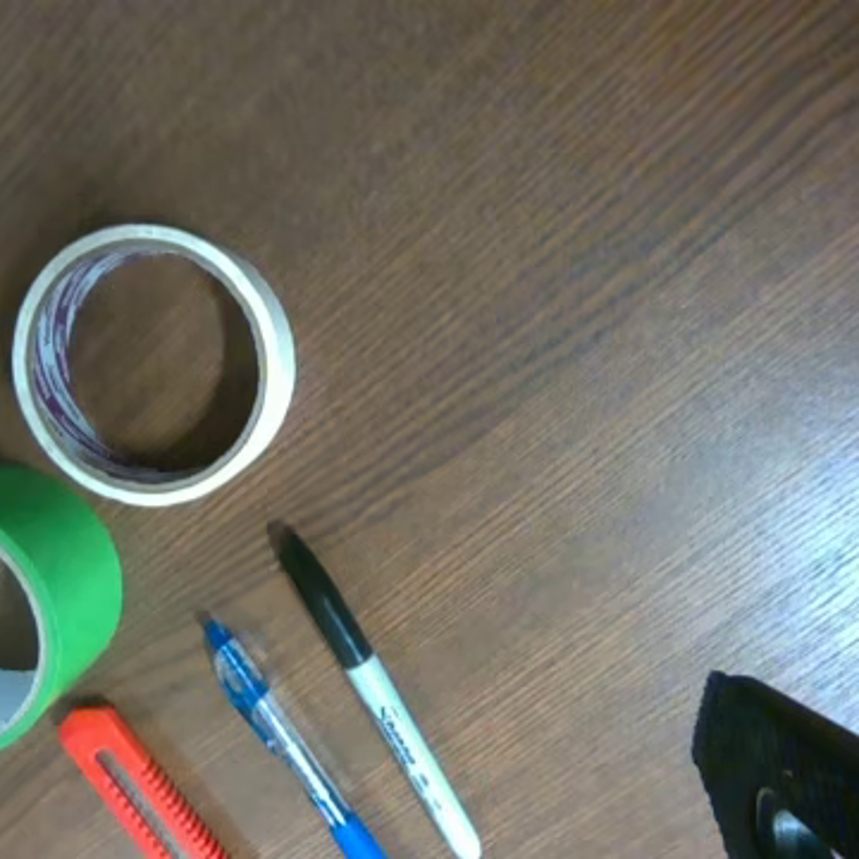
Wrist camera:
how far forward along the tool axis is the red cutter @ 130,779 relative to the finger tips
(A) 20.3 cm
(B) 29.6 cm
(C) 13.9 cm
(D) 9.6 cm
C
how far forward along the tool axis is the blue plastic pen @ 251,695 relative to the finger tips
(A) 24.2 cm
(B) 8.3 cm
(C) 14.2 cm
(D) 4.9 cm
C
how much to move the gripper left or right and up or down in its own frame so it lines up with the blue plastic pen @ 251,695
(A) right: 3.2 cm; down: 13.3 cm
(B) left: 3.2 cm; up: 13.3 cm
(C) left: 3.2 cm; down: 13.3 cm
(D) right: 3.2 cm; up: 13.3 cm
C
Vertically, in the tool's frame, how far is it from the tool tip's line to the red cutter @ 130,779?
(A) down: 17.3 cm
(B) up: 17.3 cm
A
